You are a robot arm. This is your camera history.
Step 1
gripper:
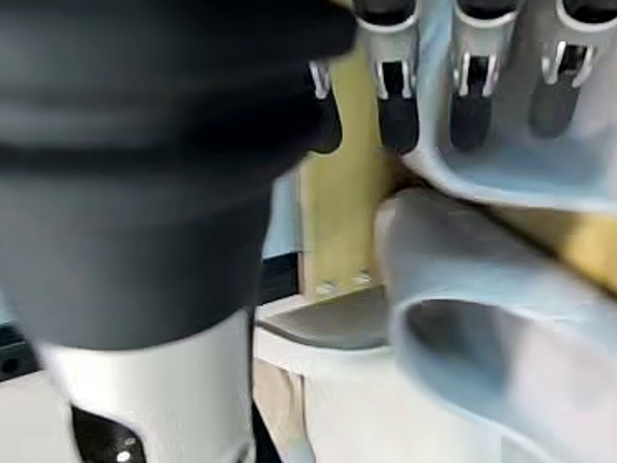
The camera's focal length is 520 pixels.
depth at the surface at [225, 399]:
57 millimetres.
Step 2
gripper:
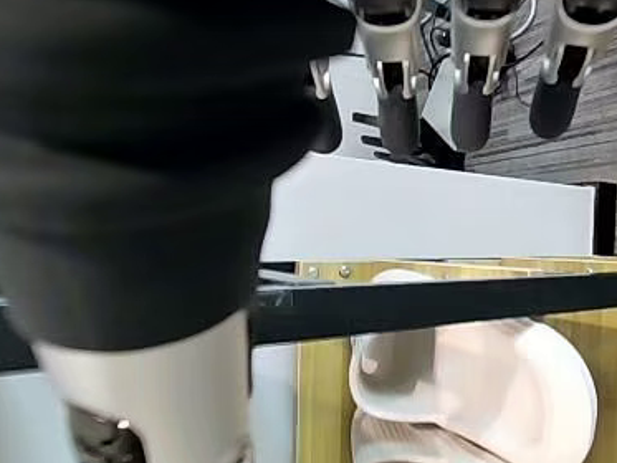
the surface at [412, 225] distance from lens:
549 millimetres.
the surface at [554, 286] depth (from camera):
287 millimetres.
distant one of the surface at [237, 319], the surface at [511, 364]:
The surface at [511, 364].
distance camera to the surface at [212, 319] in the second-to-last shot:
56 millimetres.
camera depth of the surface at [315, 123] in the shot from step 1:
66 millimetres.
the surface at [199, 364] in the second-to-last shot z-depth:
55 millimetres.
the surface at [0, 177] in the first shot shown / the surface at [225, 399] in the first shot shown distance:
31 millimetres.
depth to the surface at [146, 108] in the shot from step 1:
53 millimetres.
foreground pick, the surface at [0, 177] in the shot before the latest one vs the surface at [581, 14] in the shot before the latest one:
The surface at [0, 177] in the shot before the latest one.
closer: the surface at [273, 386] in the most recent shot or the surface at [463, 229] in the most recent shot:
The surface at [273, 386] in the most recent shot.
